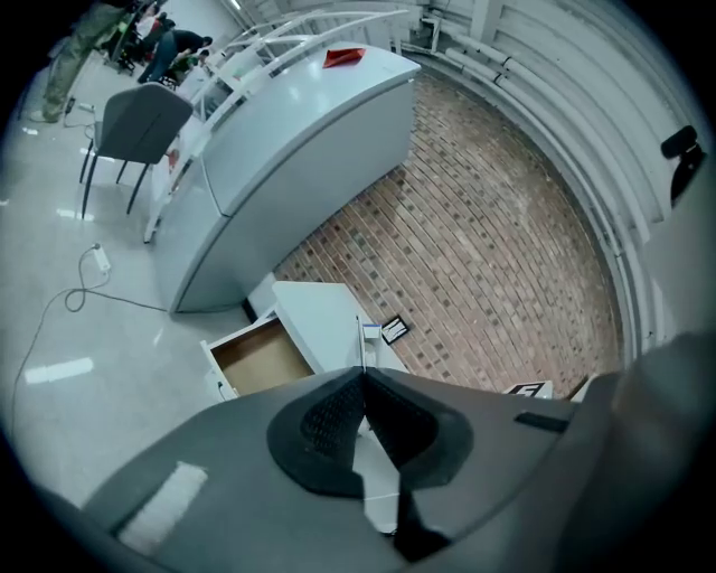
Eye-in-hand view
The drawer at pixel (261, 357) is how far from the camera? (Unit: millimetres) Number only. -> 495
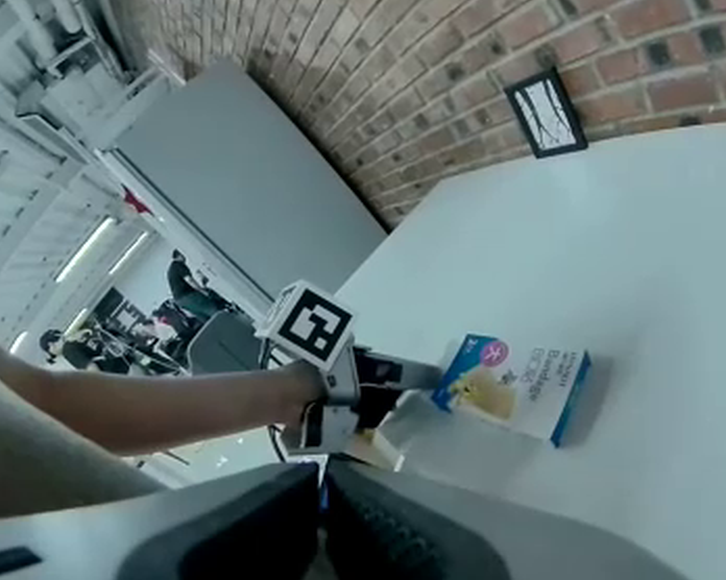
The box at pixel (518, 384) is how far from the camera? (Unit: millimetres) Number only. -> 268
